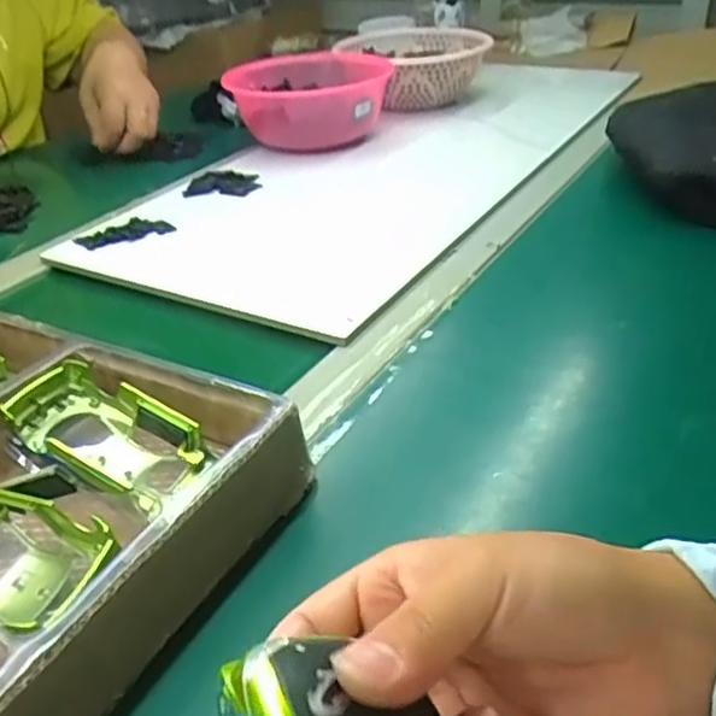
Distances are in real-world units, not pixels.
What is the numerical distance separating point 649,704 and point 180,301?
0.444 m

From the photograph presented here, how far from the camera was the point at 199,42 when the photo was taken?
4.104ft

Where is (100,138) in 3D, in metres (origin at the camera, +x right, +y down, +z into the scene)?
(-0.291, -0.249, 0.840)

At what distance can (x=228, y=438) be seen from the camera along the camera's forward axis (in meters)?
0.408

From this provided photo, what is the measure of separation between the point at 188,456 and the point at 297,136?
0.542 meters

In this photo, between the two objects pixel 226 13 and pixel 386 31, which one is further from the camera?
pixel 226 13

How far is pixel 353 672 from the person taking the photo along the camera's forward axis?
174mm

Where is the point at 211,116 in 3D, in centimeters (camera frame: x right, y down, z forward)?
(-18.8, -31.0, 95.1)

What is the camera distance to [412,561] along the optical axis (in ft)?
0.723

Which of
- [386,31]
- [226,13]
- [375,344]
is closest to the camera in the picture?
[375,344]

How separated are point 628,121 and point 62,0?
70.4cm

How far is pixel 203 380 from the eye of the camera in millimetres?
397

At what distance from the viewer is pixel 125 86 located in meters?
0.818

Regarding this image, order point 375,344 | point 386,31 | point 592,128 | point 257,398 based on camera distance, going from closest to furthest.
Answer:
point 257,398 < point 375,344 < point 592,128 < point 386,31

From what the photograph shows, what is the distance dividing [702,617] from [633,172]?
53.3 centimetres

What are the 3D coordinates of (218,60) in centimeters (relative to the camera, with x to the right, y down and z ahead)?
(-23.8, -50.8, 126.8)

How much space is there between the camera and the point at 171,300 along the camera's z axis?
569 mm

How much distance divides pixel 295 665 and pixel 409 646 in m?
0.028

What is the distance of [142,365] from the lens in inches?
16.49

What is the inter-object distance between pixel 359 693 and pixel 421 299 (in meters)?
0.393

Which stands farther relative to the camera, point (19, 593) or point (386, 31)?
point (386, 31)

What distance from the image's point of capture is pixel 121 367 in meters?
0.426

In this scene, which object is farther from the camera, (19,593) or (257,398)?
(257,398)
